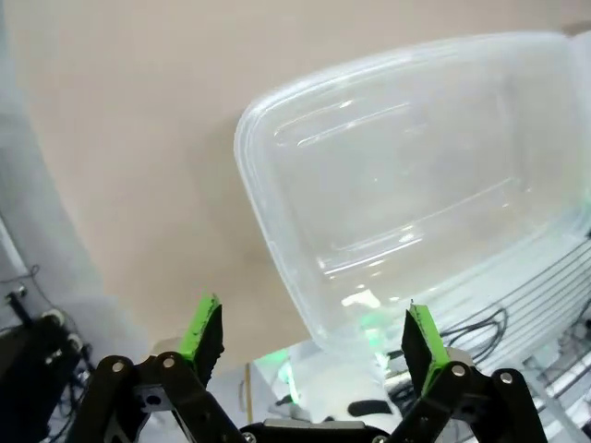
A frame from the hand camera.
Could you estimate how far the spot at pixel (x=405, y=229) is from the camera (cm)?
33.6 centimetres, roughly.
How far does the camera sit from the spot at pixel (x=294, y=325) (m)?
Looks like 0.353 metres.
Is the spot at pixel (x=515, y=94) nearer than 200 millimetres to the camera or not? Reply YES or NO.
NO.
